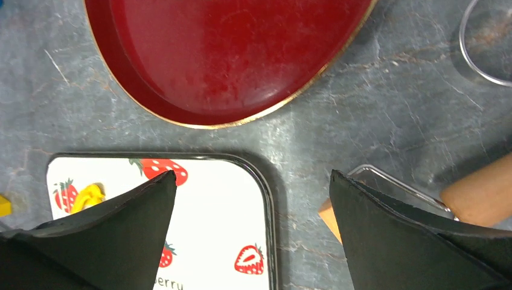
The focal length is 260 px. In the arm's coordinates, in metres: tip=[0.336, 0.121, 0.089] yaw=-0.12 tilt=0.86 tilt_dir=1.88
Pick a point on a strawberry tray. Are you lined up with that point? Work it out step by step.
Strawberry tray: pixel (219, 247)
Where the gripper would land, going straight down: (295, 155)
Gap right in the image ≈ -0.080 m
Gap up in the image ≈ -0.101 m
Image right, in the arm's axes = (cos(yaw), sin(yaw)) = (cos(-0.12), sin(-0.12)) = (0.993, -0.120)
Image up, in the arm's axes = (-sin(yaw), cos(yaw)) = (0.120, 0.993)
Move = gap right * image right + gap up * image up = -0.080 * (0.993, -0.120) + (-0.101) * (0.120, 0.993) = (-0.092, -0.091) m
Target = tip + move = (0.336, 0.121) + (-0.092, -0.091) = (0.244, 0.030) m
Length of the move = sqrt((-0.092)^2 + (-0.091)^2) = 0.129 m
Lined up (within 0.02 m)? 0.129 >= 0.02, so no
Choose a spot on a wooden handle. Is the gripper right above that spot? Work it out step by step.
Wooden handle: pixel (477, 197)
Where the gripper would land, going straight down: (295, 155)
Gap right in the image ≈ 0.116 m
Gap up in the image ≈ -0.012 m
Image right, in the arm's axes = (cos(yaw), sin(yaw)) = (cos(-0.12), sin(-0.12)) = (0.993, -0.120)
Image up, in the arm's axes = (-sin(yaw), cos(yaw)) = (0.120, 0.993)
Move = gap right * image right + gap up * image up = 0.116 * (0.993, -0.120) + (-0.012) * (0.120, 0.993) = (0.114, -0.026) m
Target = tip + move = (0.336, 0.121) + (0.114, -0.026) = (0.450, 0.095) m
Length of the move = sqrt(0.114^2 + (-0.026)^2) = 0.117 m
Lined up (within 0.02 m)? 0.117 >= 0.02, so no
